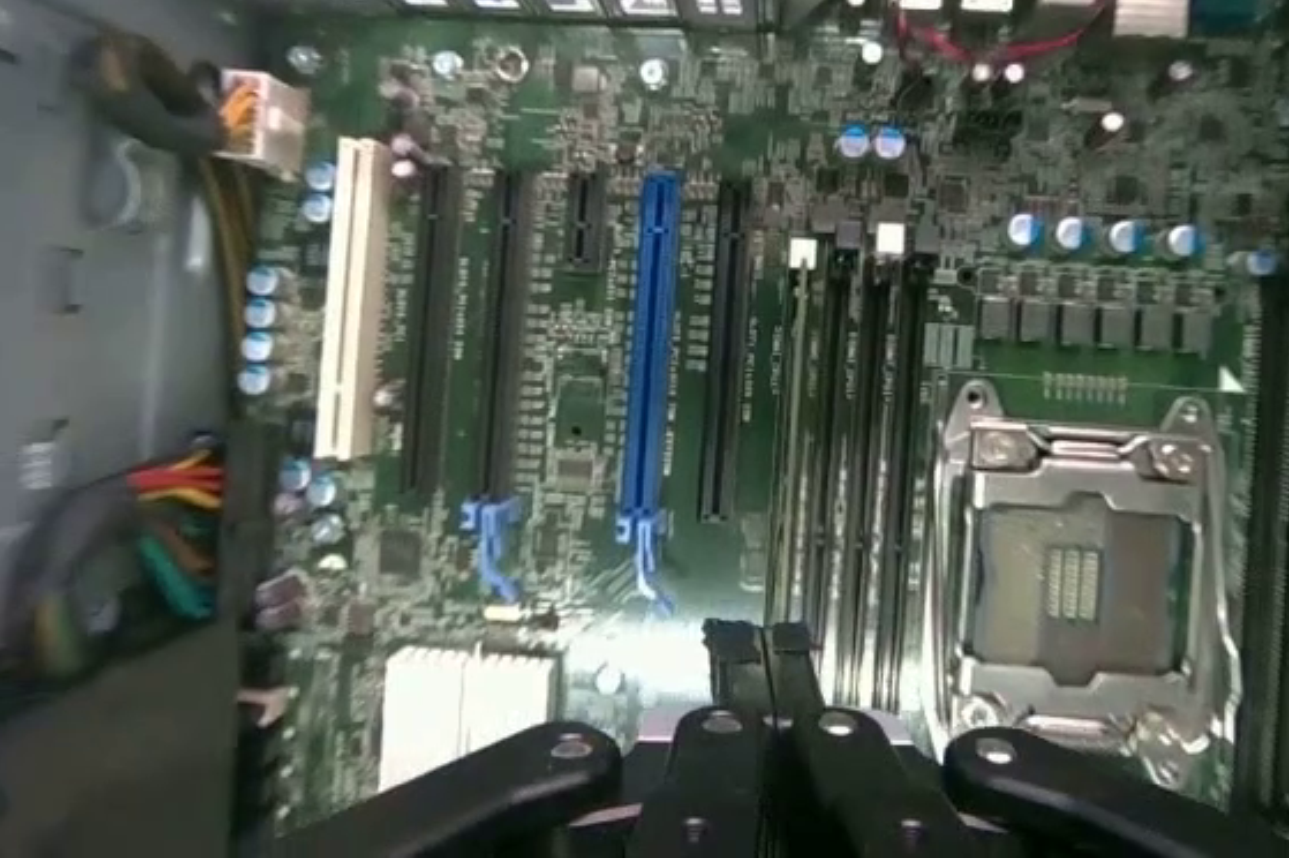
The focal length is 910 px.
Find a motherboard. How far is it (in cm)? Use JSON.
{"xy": [653, 333], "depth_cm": 24.1}
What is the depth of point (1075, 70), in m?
0.243
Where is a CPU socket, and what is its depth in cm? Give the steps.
Pixel: (1094, 640)
Edge pixels: (951, 588), (1223, 577)
Span in pixels = sqrt((1223 - 951)^2 + (588 - 577)^2) = 272 px
Real span: about 7.1 cm
Depth = focal length * real span / span in pixels = 910 * 7.1 / 272 = 23.8 cm
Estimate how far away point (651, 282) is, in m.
0.243
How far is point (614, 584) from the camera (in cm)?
24.7
